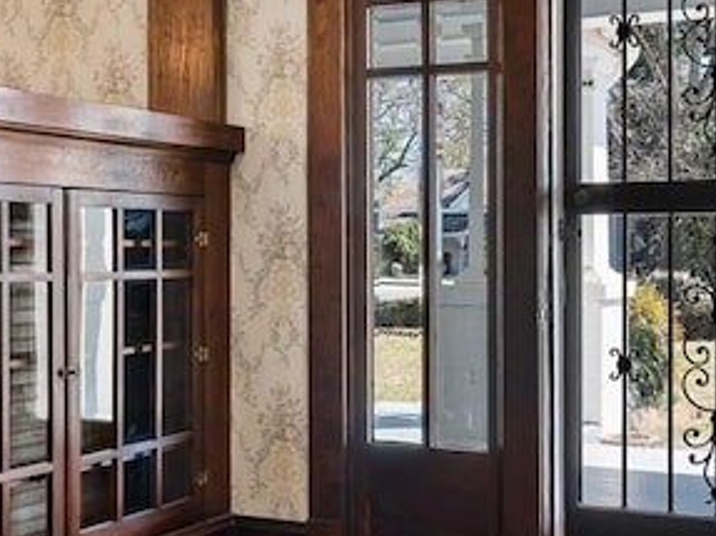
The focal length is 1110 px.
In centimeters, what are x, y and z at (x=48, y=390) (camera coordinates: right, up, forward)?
(-83, -33, 315)

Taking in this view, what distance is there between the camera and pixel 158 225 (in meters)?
3.51

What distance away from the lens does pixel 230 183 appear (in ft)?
12.3

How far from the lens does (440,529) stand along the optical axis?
3444mm

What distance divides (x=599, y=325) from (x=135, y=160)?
4.91 ft

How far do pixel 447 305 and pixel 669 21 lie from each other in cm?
110

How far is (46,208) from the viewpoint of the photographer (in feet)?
10.2

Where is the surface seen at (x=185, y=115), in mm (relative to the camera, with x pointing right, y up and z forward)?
(-561, 503, 3747)

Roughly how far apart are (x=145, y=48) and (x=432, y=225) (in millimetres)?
1242

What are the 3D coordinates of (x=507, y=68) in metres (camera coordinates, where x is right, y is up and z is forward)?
(0.44, 0.59, 3.25)

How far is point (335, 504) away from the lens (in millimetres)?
3562

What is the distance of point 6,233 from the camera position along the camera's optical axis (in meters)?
3.00

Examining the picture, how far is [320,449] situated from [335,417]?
4.7 inches

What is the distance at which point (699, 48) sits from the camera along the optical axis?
3218mm

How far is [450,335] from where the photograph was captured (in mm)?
3457

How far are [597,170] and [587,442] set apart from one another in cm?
85

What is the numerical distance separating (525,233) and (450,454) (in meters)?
0.74

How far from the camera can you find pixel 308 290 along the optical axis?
3613mm
